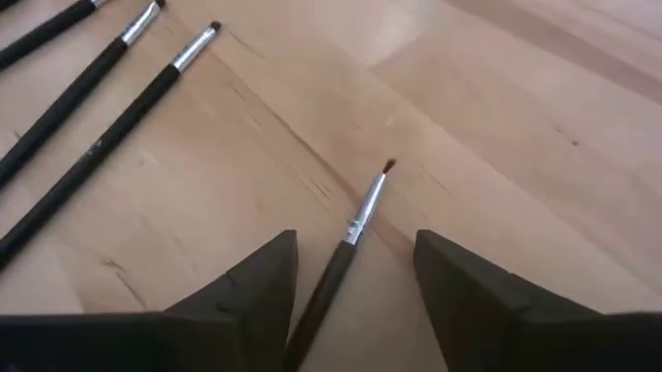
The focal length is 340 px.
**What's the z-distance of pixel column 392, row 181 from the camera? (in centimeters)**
I'd estimate 12.0cm.

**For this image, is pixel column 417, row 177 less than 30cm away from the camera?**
Yes.

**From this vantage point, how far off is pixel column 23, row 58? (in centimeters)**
The camera is 14.9cm from pixel column 23, row 58.

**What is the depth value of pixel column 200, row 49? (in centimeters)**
15.1cm from the camera.

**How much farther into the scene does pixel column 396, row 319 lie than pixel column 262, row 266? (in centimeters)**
Close to 2.3cm.

